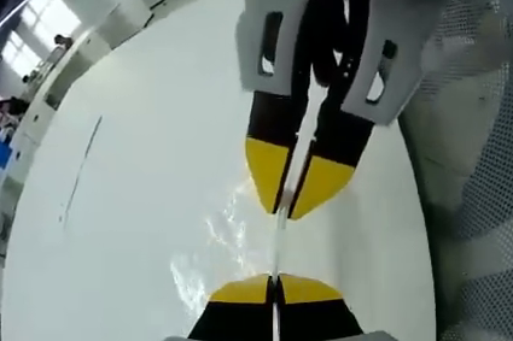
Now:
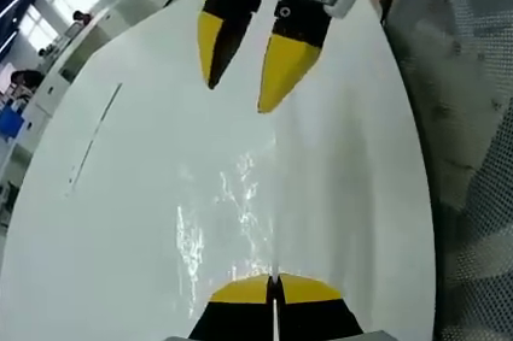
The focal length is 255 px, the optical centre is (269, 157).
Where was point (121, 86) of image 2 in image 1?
[103, 115]
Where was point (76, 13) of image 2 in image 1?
[57, 37]
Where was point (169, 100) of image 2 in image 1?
[154, 124]
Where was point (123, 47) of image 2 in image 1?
[107, 71]
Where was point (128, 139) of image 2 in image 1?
[117, 165]
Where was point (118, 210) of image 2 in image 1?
[114, 237]
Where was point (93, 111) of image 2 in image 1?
[81, 138]
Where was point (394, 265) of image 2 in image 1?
[388, 272]
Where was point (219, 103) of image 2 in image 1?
[203, 124]
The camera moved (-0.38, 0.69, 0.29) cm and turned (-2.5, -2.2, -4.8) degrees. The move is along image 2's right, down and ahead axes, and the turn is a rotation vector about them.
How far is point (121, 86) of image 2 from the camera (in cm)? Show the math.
Match in image 1: (103, 115)
Lens distortion: too large to triangulate
Estimated depth ≈ 53.9 cm
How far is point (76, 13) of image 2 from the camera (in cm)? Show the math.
Match in image 1: (57, 37)
Lens distortion: too large to triangulate
Estimated depth ≈ 316.7 cm
